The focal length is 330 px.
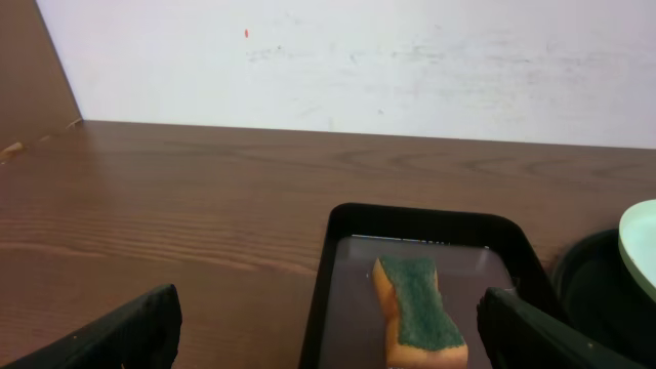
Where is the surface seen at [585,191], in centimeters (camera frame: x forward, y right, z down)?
(45.7, 35.3, 0.9)

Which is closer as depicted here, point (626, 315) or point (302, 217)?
point (626, 315)

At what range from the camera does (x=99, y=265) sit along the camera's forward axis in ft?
1.073

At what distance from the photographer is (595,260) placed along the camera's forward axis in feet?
1.103

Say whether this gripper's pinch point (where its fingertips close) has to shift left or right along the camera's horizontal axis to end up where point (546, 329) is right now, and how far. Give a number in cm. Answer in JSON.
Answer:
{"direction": "right", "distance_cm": 4.5}

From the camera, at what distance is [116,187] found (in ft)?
1.480

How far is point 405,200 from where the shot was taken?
43.3 cm

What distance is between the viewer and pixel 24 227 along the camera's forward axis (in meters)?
0.376

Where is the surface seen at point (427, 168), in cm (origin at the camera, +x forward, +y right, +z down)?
(50.5, 14.7, -2.5)

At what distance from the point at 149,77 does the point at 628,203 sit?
76.7 cm

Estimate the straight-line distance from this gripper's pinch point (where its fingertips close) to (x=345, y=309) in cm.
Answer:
20.4

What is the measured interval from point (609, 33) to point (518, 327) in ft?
1.987

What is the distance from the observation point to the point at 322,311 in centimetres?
27.6

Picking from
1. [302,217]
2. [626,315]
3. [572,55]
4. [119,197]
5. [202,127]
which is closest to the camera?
[626,315]

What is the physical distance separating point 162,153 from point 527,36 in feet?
1.961

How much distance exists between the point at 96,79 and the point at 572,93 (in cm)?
82.7

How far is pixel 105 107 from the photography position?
63.4 cm

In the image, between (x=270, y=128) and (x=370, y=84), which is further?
(x=270, y=128)

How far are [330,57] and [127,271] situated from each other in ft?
1.356

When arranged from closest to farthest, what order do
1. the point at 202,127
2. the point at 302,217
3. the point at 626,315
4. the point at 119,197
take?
1. the point at 626,315
2. the point at 302,217
3. the point at 119,197
4. the point at 202,127

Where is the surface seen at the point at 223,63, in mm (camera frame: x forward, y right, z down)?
(563, -182, -207)

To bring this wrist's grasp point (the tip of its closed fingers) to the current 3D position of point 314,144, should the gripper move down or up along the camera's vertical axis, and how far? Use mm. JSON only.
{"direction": "up", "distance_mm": 104}

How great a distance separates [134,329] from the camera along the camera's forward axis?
74 mm

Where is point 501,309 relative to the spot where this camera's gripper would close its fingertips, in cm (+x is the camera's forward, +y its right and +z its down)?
(-1.1, 4.4, -0.2)

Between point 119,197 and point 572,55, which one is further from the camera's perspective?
point 572,55

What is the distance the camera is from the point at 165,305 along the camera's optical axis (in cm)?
8.8

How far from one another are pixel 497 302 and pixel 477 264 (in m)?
0.271
